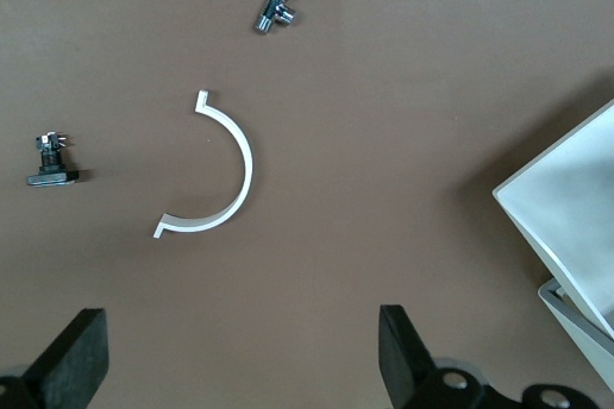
**From the tips of the fingers, how far forward along the approach axis is the white curved plastic strip at (174, 224)? Use centimeters. No need to be exact.**
41

**The white curved plastic strip at (174, 224) is on the left or the right of the end effector?**
left

